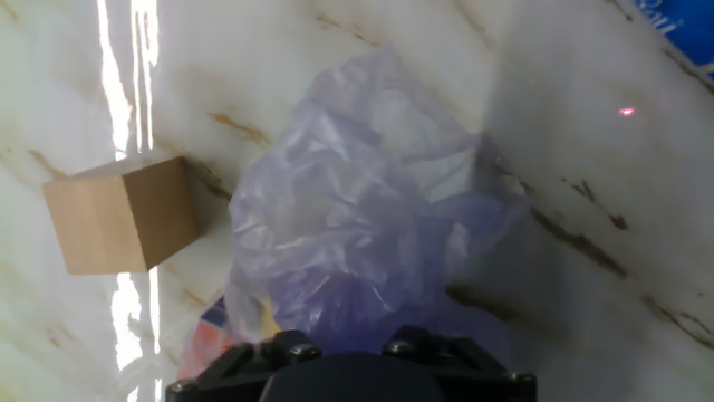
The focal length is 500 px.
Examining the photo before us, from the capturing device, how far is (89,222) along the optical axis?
0.982 ft

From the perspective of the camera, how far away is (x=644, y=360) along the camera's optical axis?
313 millimetres

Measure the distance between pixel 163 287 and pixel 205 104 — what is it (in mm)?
143

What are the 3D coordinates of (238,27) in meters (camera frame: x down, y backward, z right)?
(-0.102, -0.306, -0.074)

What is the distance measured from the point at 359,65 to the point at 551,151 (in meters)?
0.120

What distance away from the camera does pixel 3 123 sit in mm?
361

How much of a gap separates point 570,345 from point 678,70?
172mm

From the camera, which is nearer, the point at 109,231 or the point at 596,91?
the point at 596,91

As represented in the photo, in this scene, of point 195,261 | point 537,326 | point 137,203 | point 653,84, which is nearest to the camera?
point 653,84

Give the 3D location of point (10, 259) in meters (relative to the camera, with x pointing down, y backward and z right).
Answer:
(0.049, -0.395, -0.273)

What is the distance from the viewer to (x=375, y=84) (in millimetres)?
269

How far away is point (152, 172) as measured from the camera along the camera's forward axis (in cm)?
31.1

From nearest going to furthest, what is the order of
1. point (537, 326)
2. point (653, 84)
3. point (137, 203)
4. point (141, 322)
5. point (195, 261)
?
point (653, 84) < point (137, 203) < point (537, 326) < point (195, 261) < point (141, 322)

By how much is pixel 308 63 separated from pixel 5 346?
1.172 ft

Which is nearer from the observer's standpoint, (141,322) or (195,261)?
(195,261)

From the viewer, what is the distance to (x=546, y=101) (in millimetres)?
283

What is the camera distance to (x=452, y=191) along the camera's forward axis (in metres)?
0.262

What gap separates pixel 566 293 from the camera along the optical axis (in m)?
0.312

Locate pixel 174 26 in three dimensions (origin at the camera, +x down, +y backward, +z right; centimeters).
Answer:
(-10.6, -31.5, -11.6)

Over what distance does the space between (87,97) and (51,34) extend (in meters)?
0.046

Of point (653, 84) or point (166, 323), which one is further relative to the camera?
point (166, 323)

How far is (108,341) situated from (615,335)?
0.366m

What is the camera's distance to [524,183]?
11.70 inches
